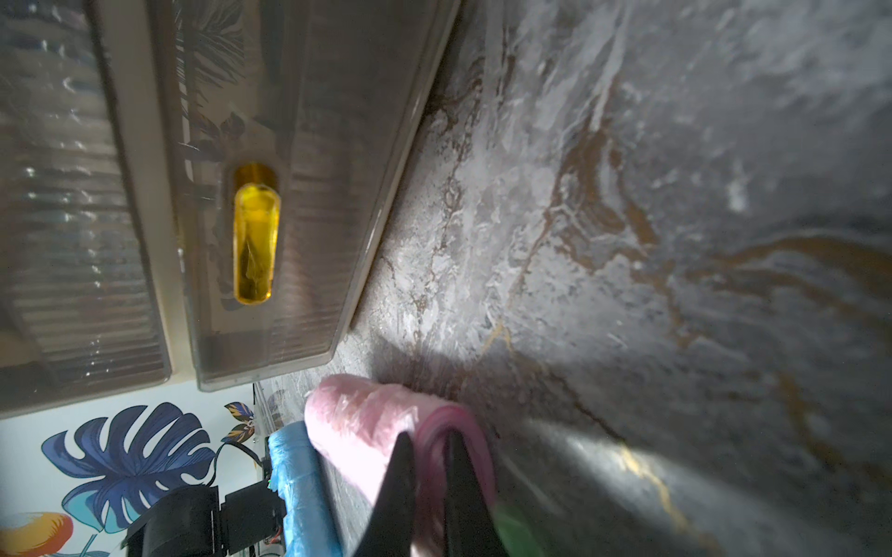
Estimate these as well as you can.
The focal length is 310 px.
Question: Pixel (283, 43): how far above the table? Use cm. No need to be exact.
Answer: ~5 cm

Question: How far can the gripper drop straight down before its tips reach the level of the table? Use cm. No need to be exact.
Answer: ~2 cm

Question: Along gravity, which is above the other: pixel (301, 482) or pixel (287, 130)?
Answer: pixel (287, 130)

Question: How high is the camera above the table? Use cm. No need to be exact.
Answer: ~7 cm

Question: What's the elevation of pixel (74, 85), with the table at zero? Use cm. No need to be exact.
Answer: ~9 cm

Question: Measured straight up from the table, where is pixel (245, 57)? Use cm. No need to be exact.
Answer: ~6 cm

